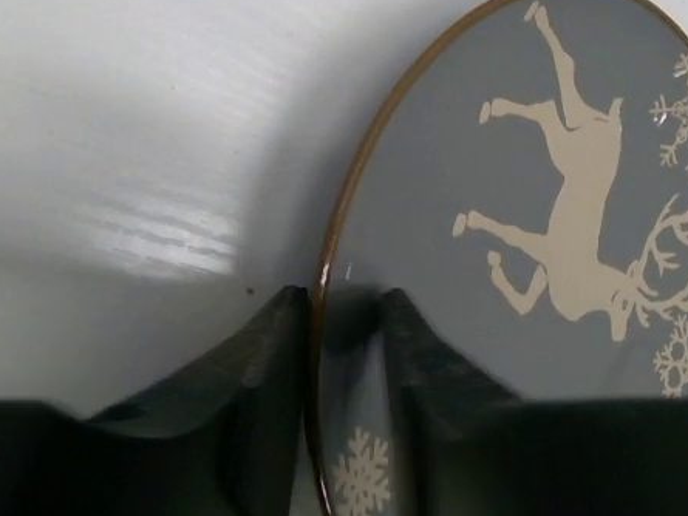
Input: The spot at column 296, row 260 — depth? I need it in cm. Reply in plain English.
Output: 14.5 cm, roughly.
Input: Depth of the spot at column 330, row 499 from the viewer? I need it in cm. Reply in plain English.
Output: Maybe 14.3 cm.
Input: how far away is the spot at column 6, row 204 from the camera in this shot
I need it in cm. Reply in plain English.
Output: Its depth is about 11.2 cm.
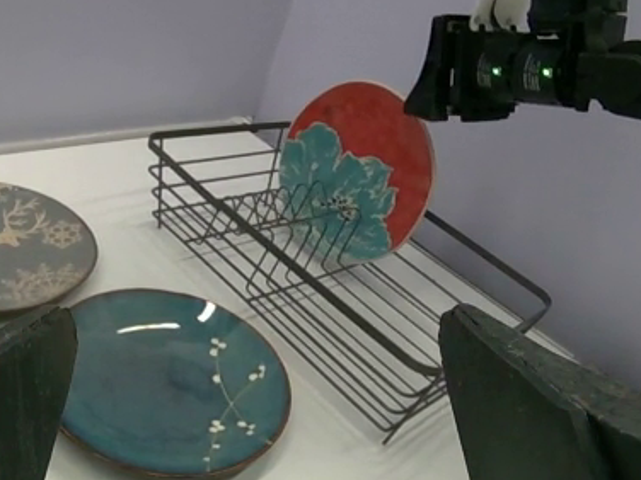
Input: The spot at column 232, row 445 — depth? I need it in cm. Reply in plain English.
Output: 52.2 cm, roughly.
Input: Depth of the spot at column 531, row 465 from the viewer? I need it in cm. Reply in plain English.
Output: Maybe 10.1 cm.
Input: how far away is the spot at column 452, row 50 from the camera in this shot
I need it in cm. Reply in plain English.
Output: Its depth is about 62.7 cm.
